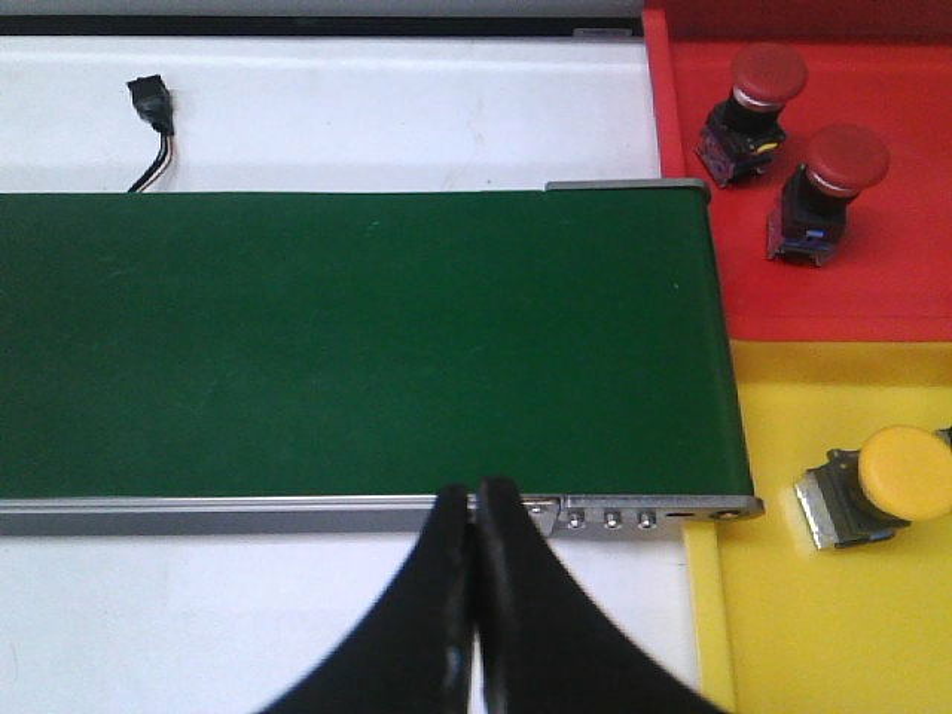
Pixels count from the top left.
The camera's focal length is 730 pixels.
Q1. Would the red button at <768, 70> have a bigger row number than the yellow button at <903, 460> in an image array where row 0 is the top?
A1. No

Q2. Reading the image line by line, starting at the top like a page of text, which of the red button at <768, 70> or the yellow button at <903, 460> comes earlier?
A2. The red button

